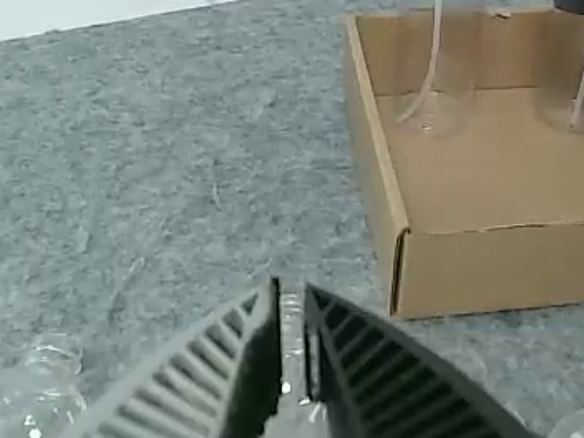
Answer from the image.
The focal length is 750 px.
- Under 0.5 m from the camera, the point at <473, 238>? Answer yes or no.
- yes
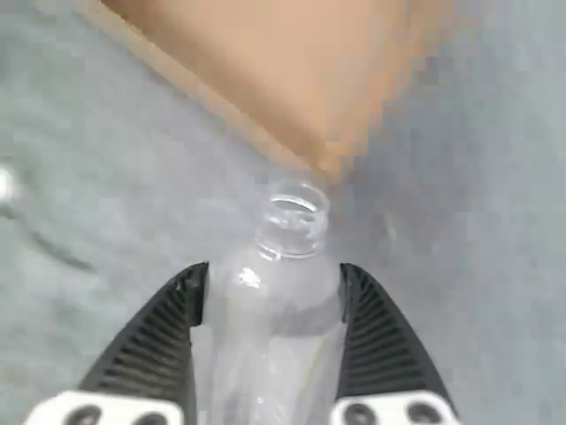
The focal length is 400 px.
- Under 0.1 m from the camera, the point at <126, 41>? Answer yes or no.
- no
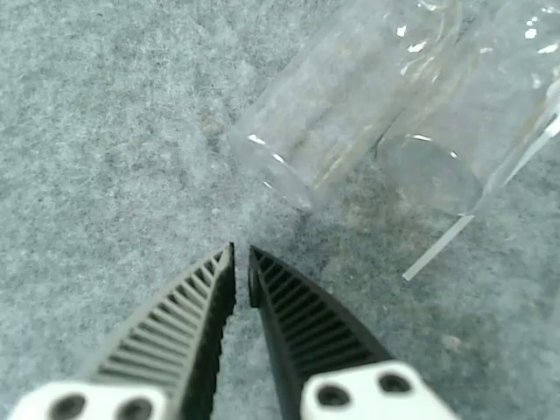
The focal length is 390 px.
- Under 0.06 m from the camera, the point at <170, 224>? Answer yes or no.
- no
